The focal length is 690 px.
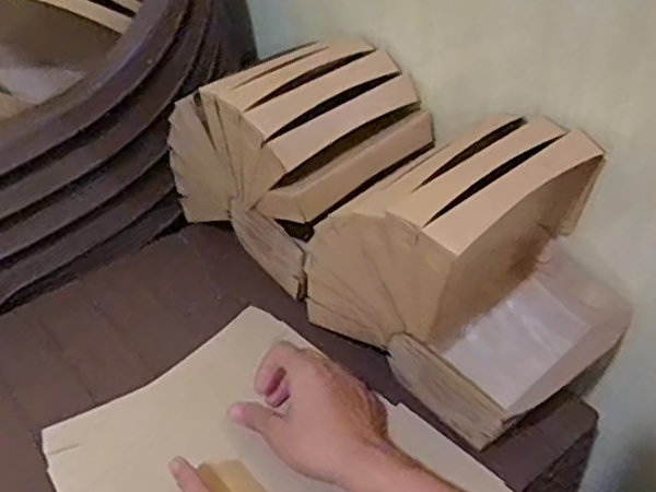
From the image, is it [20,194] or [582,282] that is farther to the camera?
[20,194]

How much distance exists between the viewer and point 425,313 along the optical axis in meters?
0.510

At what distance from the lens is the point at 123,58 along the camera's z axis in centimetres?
73.1

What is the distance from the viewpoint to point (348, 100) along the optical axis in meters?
0.663

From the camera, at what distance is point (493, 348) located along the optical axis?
594 mm

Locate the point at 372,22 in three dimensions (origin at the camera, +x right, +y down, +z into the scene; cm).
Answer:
(4.5, -22.8, 70.0)

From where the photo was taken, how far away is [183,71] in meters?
0.748

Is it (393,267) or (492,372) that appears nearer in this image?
(393,267)

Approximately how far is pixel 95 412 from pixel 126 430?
0.106 ft

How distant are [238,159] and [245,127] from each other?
0.041 m

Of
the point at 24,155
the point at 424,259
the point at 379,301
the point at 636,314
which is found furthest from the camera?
the point at 24,155

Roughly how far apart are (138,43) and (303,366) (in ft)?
1.330

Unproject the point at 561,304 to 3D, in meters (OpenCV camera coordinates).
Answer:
(0.213, 0.053, 0.628)

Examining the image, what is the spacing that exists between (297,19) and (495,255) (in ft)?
1.180

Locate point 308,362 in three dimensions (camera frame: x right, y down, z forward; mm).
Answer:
(-15, 91, 539)

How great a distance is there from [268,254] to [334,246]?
0.133 m

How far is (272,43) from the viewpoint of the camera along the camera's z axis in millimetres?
833

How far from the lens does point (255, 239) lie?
0.677 meters

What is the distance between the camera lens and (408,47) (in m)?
0.666

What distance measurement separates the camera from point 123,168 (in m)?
0.778

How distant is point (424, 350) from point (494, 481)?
0.124 meters

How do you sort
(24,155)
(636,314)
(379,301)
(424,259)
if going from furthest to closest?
(24,155), (636,314), (379,301), (424,259)

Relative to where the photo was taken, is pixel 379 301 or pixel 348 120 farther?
pixel 348 120
